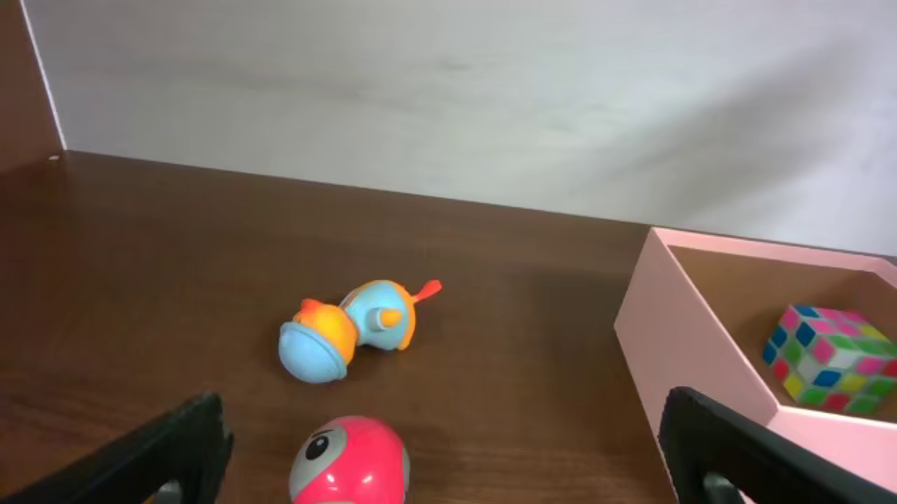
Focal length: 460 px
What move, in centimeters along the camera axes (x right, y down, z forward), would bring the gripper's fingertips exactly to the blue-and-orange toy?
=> (-5.5, 1.5, 23.4)
